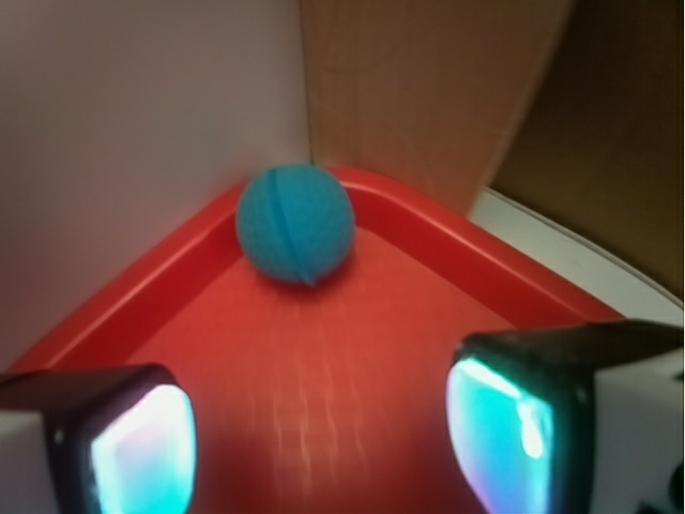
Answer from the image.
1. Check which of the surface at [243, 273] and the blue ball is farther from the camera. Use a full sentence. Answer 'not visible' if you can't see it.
Checking the surface at [243, 273] against the blue ball, the farther from the camera turns out to be the surface at [243, 273].
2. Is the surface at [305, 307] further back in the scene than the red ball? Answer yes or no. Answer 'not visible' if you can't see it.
not visible
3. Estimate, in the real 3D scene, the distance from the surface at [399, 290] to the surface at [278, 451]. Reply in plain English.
Straight-line distance, the surface at [399, 290] to the surface at [278, 451]: 8 cm.
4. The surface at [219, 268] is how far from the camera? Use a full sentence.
Relative to the camera, the surface at [219, 268] sits at a depth of 16 cm.
